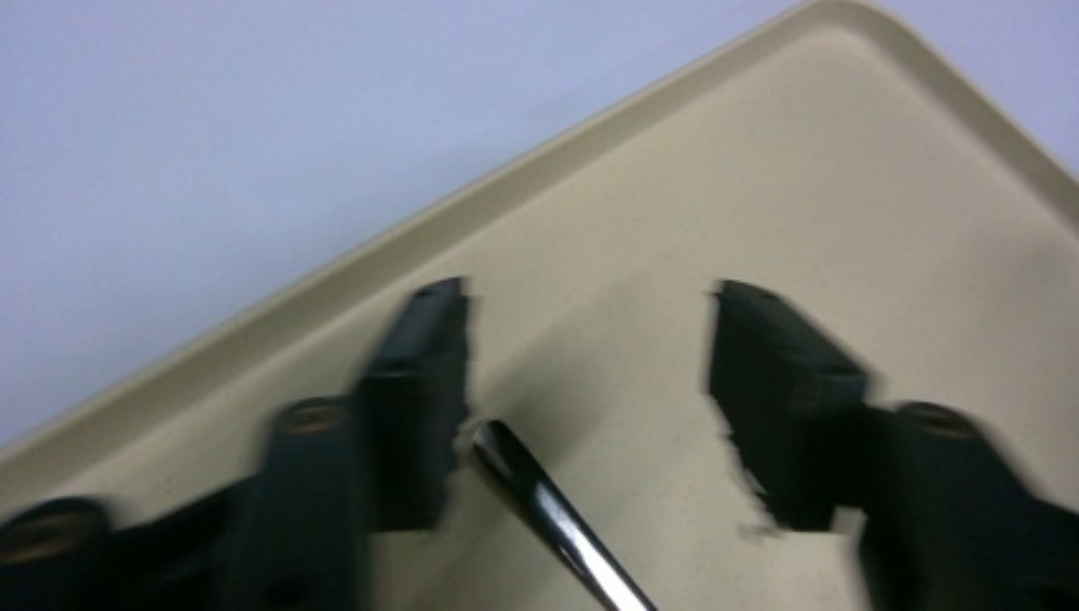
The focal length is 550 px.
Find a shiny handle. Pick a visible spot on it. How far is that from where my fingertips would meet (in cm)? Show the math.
Where the fingertips would meet: at (586, 342), depth ≈ 11.4 cm
Shiny handle: at (561, 528), depth ≈ 12.4 cm
Ahead = object depth − fingertip depth = 12.4 − 11.4 = 1.0 cm
Right of the fingertips ≈ -0.5 cm
Down from the fingertips ≈ 4.3 cm
Straight-line distance = √(ahead² + right² + down²) = √(1.0² + (-0.5)² + 4.3²) = 4.4 cm
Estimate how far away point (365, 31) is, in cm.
17.0
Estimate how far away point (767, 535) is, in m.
0.14
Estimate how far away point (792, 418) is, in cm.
7.5
